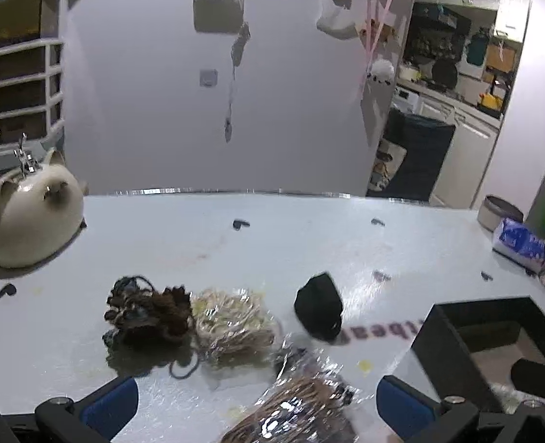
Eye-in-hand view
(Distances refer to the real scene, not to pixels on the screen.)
The spot at pixel (285,120) from the spot at pixel (389,386), distance? -> 118.0 centimetres
Which is the far one, the spot at pixel (192,307) or the spot at pixel (285,120)? -> the spot at pixel (285,120)
am i right that the spot at pixel (490,120) is further from camera than the spot at pixel (174,327) -> yes
Tell me the distance from the camera to the spot at pixel (74,344). -> 31.0 centimetres
How far into the scene is the spot at pixel (468,85), counting from the camera? -> 259.7 centimetres
need distance the spot at pixel (468,85) to the spot at pixel (192,307) -> 311.3 centimetres
Between the spot at pixel (74,344) and the spot at pixel (174,327), what's the distance? -> 11.3 centimetres
